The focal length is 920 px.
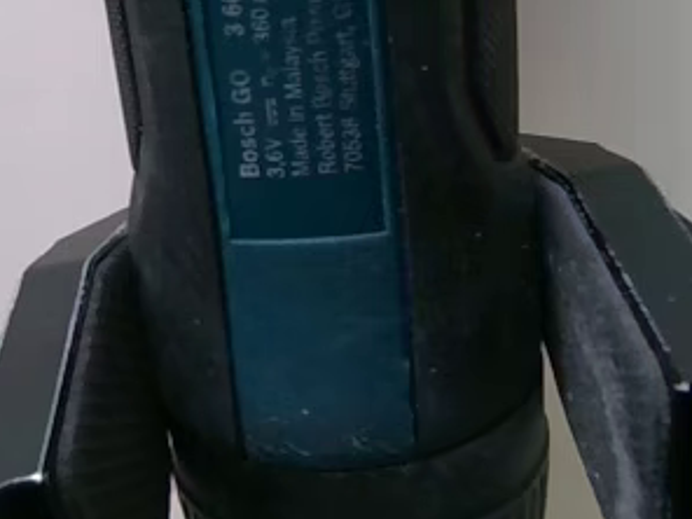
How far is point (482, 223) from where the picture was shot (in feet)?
0.245

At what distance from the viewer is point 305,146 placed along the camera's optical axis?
0.225 feet

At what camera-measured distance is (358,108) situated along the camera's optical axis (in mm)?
67

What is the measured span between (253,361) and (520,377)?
2.4cm

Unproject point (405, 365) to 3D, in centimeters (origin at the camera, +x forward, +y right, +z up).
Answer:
(7.7, 0.5, -0.8)

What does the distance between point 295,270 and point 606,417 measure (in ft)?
0.087

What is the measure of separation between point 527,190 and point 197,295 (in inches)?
1.15

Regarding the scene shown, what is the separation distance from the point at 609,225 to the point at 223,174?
0.100 ft

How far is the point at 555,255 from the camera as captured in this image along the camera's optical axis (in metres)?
0.080

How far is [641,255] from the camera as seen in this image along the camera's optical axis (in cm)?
7.1

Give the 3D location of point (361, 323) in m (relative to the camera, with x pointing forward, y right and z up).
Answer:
(0.075, 0.001, -0.005)

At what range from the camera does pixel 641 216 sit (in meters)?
0.074

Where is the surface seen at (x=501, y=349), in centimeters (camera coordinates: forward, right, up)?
(8.1, 1.3, -0.7)

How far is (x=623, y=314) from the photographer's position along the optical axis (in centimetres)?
6.8

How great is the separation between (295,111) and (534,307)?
0.030 metres

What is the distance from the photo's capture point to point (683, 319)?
66mm

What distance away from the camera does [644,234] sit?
73 mm

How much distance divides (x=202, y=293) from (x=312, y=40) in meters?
0.023
